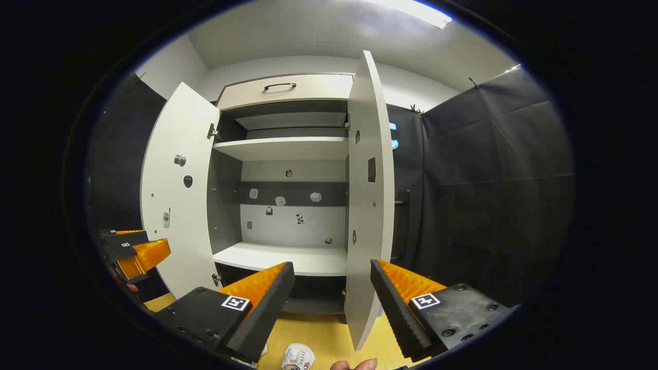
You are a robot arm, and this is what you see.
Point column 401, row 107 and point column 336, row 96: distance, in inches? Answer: 37.8 in.
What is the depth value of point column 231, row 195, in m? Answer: 0.624 m.
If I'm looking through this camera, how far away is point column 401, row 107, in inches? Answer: 43.9 in.
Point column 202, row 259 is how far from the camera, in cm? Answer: 35.2 cm.
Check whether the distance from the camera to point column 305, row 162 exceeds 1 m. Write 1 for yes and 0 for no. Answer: 0
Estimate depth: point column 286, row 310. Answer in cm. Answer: 40.1 cm.
